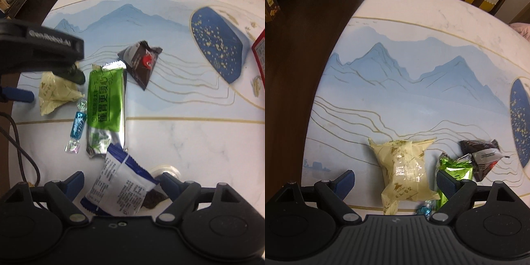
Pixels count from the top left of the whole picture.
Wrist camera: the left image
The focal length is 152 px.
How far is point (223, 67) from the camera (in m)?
0.17
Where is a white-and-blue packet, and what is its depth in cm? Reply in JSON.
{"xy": [124, 187], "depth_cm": 14.5}
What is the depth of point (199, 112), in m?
0.17
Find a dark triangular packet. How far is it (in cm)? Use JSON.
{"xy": [142, 61], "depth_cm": 15.6}
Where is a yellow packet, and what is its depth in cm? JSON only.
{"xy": [55, 96], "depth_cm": 16.5}
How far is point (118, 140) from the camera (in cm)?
16.3
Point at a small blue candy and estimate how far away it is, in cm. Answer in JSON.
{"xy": [78, 124], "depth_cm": 18.3}
